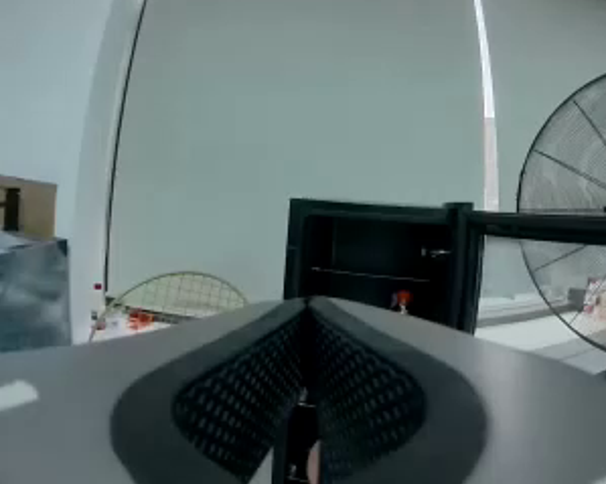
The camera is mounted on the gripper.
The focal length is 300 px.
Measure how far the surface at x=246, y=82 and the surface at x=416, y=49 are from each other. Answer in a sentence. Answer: They're about 77.5 cm apart.
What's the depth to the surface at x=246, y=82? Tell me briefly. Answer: 112.3 cm.
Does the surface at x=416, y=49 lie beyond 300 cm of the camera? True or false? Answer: False.
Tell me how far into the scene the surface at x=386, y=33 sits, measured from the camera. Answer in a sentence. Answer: Its depth is about 108.7 cm.
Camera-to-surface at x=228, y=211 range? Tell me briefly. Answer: Somewhere near 122.9 cm.
